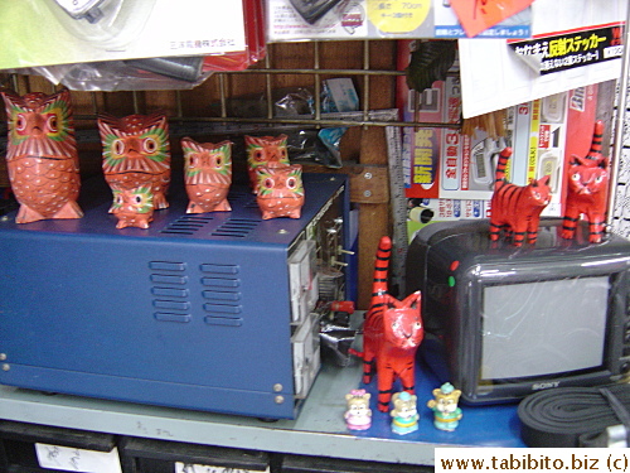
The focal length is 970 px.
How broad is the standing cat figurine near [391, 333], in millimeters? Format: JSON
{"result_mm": 67}
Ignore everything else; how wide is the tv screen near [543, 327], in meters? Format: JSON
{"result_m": 0.144}
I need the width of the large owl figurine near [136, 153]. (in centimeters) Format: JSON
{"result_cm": 8.3}
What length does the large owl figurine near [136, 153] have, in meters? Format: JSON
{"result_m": 0.120}
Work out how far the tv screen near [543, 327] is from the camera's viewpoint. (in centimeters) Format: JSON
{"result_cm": 108.0}
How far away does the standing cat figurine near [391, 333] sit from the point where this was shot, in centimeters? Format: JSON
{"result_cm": 104.9}
